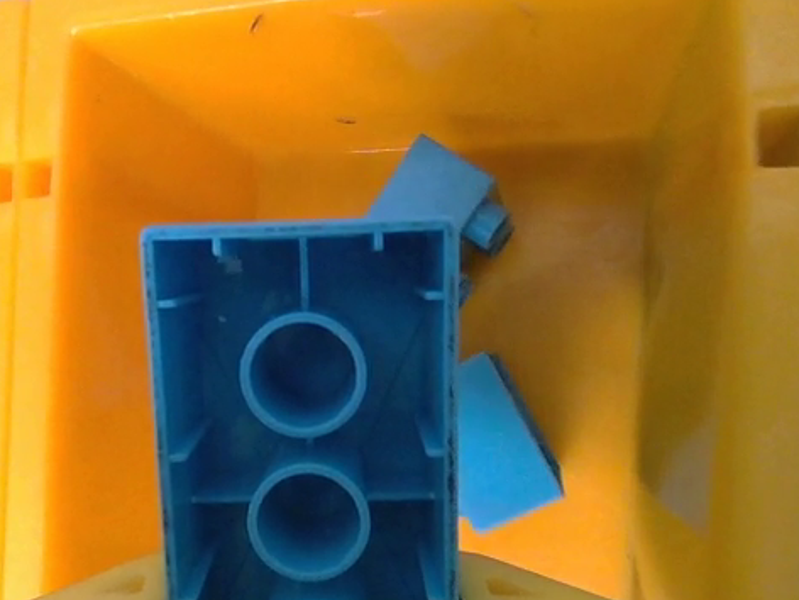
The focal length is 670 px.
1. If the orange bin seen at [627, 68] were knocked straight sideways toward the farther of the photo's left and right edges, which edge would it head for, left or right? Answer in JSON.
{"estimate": "left"}
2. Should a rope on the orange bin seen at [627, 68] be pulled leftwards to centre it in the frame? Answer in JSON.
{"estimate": "yes"}
